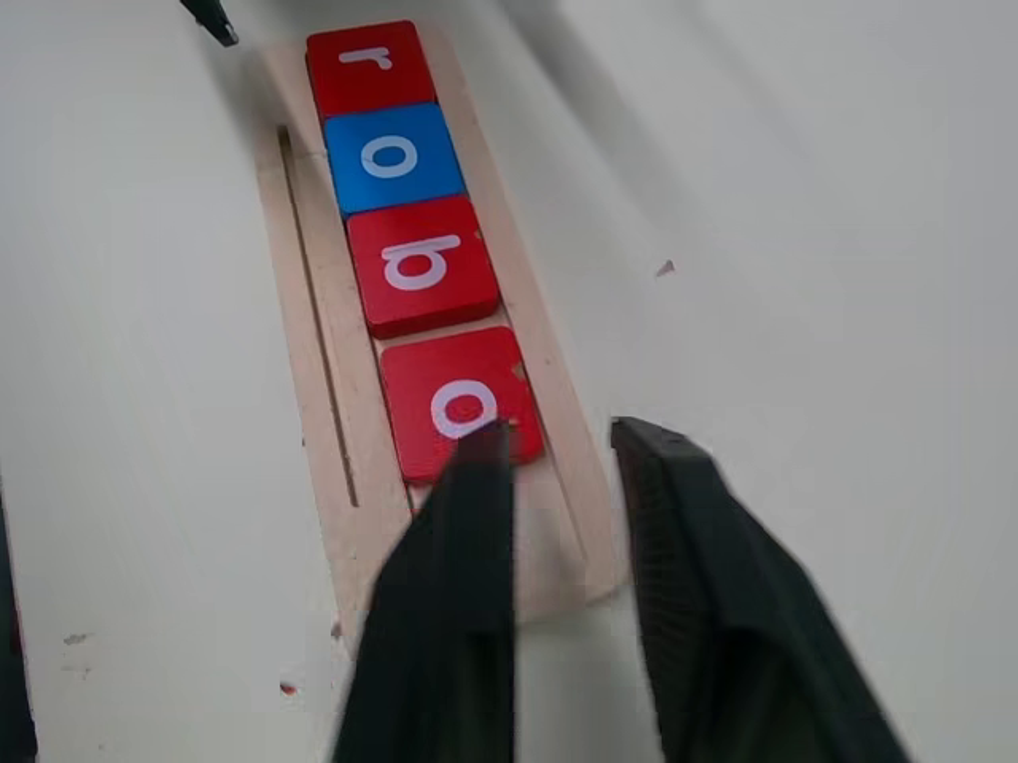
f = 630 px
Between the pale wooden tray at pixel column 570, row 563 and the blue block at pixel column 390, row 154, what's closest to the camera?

pale wooden tray

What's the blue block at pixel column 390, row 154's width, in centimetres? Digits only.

2.9

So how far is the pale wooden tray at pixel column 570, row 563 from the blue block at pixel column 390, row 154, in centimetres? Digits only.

10.0

